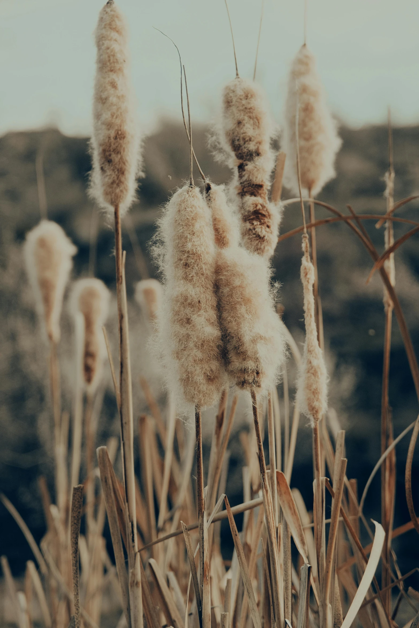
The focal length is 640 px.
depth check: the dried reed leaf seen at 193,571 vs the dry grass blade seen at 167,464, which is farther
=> The dry grass blade
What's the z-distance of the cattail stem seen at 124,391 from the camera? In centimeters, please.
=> 47.8 centimetres
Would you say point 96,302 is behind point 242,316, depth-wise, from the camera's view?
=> Yep
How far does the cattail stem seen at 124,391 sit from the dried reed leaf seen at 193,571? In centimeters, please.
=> 14.1 centimetres
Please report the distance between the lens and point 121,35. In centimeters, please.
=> 49.1 centimetres
